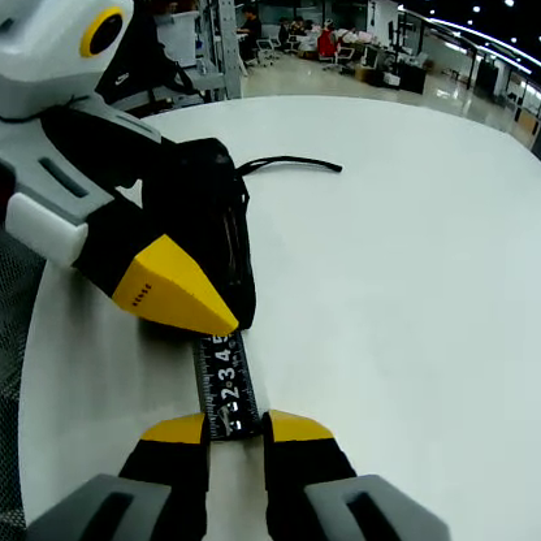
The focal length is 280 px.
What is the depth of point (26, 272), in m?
0.189
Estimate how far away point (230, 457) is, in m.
0.114
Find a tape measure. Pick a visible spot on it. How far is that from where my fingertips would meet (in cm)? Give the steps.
Where the fingertips would meet: at (247, 409), depth: about 12.5 cm
Tape measure: at (224, 379), depth: about 12.5 cm
Forward = object depth - fingertip depth = 12.5 - 12.5 = 0.0 cm
Right of the fingertips: about -1.1 cm
Down from the fingertips: about -1.7 cm
Straight-line distance = sqrt(forward^2 + right^2 + down^2) = sqrt(0.0^2 + (-1.1)^2 + (-1.7)^2) = 2.0 cm
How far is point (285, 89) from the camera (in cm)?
258.7
